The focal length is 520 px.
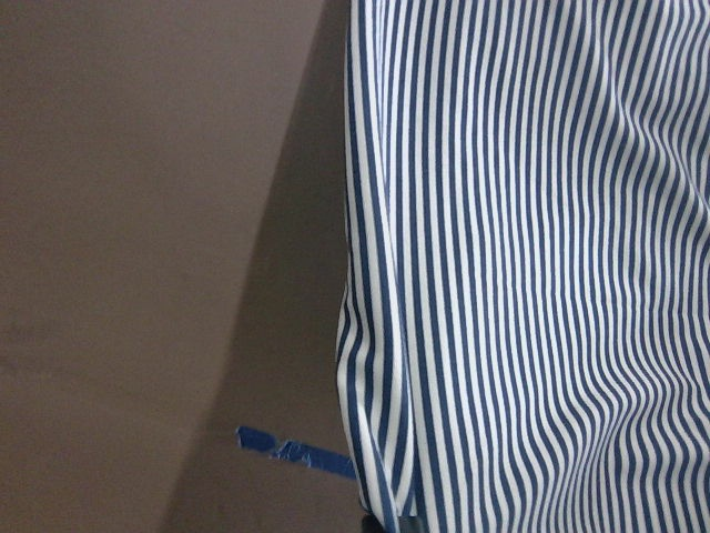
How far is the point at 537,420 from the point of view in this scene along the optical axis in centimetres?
26.4

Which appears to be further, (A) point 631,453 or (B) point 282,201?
(A) point 631,453

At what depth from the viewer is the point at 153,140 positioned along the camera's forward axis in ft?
0.77

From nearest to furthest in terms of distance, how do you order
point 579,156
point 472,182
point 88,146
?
point 88,146
point 472,182
point 579,156

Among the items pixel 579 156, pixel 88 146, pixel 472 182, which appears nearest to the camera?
pixel 88 146

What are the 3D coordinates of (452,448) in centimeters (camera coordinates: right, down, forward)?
(4.4, 8.2, 23.6)

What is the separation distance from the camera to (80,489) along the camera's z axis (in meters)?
0.23

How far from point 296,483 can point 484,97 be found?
213 mm

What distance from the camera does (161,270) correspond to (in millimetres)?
237

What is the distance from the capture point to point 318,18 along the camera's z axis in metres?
0.24

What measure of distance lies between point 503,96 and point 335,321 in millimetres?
142

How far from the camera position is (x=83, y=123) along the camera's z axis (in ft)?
0.75

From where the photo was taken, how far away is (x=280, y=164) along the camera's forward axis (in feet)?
0.80

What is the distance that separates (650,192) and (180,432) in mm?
277

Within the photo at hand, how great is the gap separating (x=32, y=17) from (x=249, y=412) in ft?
0.66

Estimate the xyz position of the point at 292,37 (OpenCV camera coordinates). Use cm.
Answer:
(-3.0, -11.0, 24.3)

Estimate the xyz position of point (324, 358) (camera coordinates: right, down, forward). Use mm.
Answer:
(-15, 43, 253)

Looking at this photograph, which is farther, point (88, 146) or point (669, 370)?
point (669, 370)

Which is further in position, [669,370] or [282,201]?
[669,370]

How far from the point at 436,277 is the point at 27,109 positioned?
0.645ft

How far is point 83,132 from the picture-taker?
8.99 inches

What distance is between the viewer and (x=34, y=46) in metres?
0.22

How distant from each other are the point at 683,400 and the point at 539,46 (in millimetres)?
212
